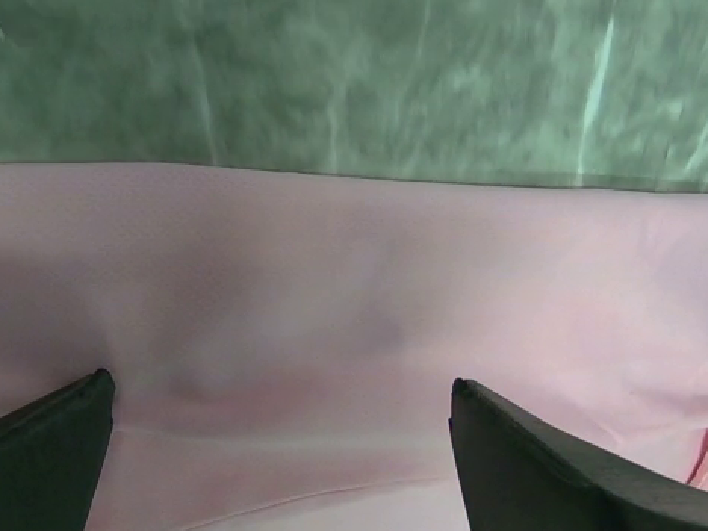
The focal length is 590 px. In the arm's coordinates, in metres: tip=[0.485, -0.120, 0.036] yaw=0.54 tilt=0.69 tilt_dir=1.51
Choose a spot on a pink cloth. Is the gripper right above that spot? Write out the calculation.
Pink cloth: pixel (285, 322)
Spot straight below the gripper: (252, 361)
Offset right in the image ≈ 0.008 m
Offset up in the image ≈ 0.010 m
Image right, in the arm's axes = (cos(yaw), sin(yaw)) = (cos(0.54), sin(0.54)) = (0.858, 0.514)
Image up, in the arm's axes = (-sin(yaw), cos(yaw)) = (-0.514, 0.858)
Move = offset right * image right + offset up * image up = 0.008 * (0.858, 0.514) + 0.010 * (-0.514, 0.858) = (0.002, 0.013) m
New position = tip + move = (0.485, -0.120) + (0.002, 0.013) = (0.487, -0.107) m
Distance to move = sqrt(0.002^2 + 0.013^2) = 0.013 m
Lined up (within 0.02 m)? 0.013 < 0.02, so yes
